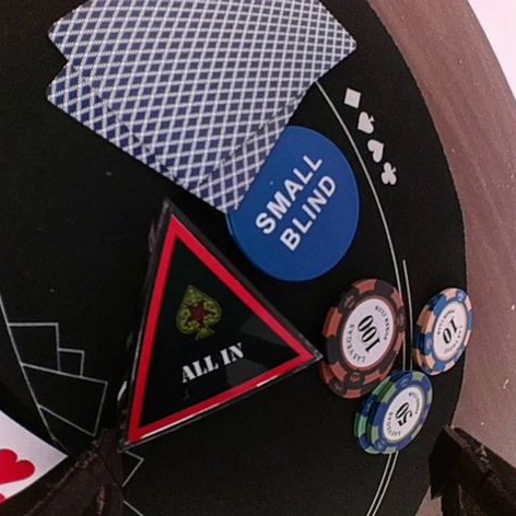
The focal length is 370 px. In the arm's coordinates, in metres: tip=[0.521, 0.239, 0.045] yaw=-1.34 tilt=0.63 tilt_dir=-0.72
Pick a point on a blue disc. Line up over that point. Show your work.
Blue disc: at (294, 223)
Where the gripper would land: (240, 422)
Offset right in the image ≈ 0.018 m
Offset up in the image ≈ 0.064 m
Image right, in the arm's axes = (cos(yaw), sin(yaw)) = (cos(-1.34), sin(-1.34)) = (0.229, -0.973)
Image up, in the arm's axes = (-sin(yaw), cos(yaw)) = (0.973, 0.229)
Move = offset right × image right + offset up × image up = 0.018 × (0.229, -0.973) + 0.064 × (0.973, 0.229) = (0.066, -0.003) m
Goal = tip + move = (0.521, 0.239) + (0.066, -0.003) = (0.587, 0.236) m
Distance to move = √(0.066² + (-0.003)²) = 0.066 m
Lined up before the move (within 0.02 m)? 0.066 ≥ 0.02, so no
